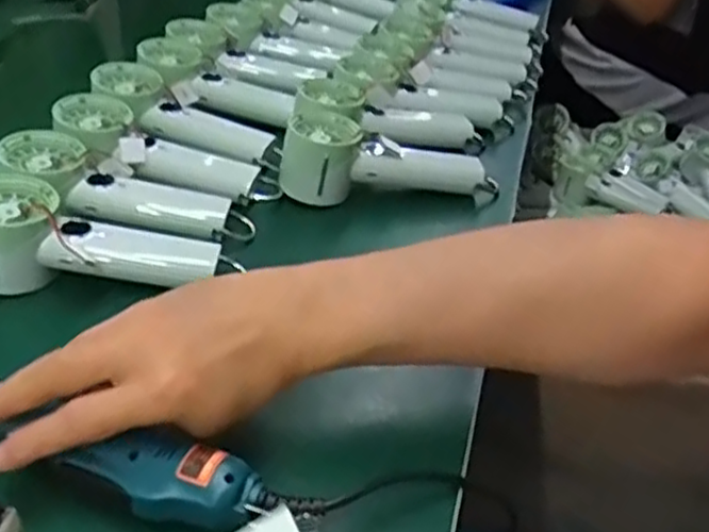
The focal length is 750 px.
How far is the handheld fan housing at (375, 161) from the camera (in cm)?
64.9
